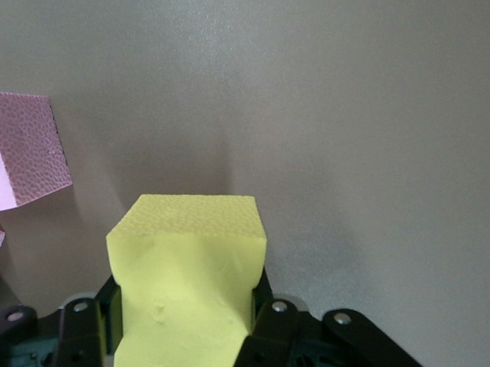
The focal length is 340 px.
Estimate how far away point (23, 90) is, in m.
0.221
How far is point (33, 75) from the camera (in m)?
0.219
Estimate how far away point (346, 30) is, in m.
0.205
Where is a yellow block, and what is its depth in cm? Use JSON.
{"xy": [187, 253], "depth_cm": 12.2}
